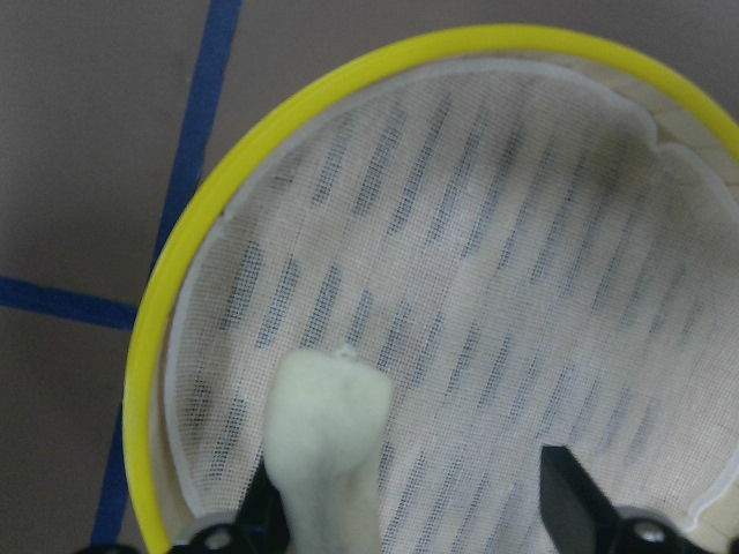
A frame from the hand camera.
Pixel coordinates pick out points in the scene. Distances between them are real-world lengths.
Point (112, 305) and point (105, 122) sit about 6 cm from each other.
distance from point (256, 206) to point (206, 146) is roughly 4 cm
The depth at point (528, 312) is 21 cm.
